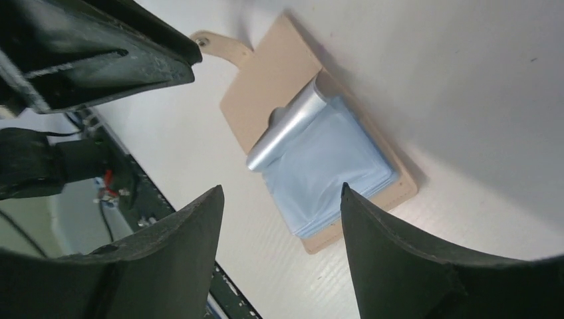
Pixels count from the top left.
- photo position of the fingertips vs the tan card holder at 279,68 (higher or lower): lower
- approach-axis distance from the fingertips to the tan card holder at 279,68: 116 millimetres
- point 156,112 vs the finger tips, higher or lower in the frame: higher
